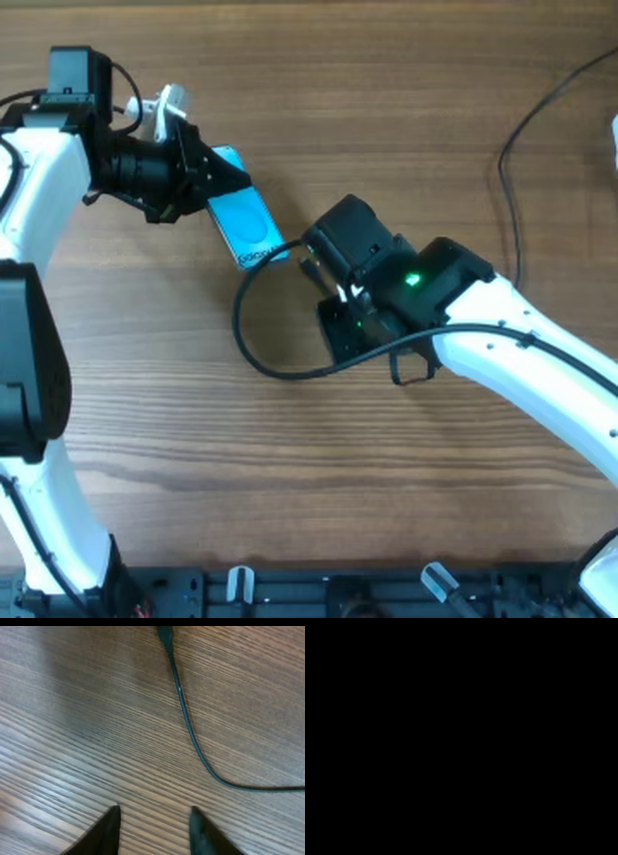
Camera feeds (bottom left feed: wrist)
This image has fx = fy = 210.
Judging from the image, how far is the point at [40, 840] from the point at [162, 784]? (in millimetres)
about 153 mm
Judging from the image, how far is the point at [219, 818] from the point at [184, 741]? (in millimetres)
about 84 mm
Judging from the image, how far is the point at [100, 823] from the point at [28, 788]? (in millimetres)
about 184 mm
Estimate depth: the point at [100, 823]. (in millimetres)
about 75 mm
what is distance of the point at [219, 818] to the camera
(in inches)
about 7.8 in
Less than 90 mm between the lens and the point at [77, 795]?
no
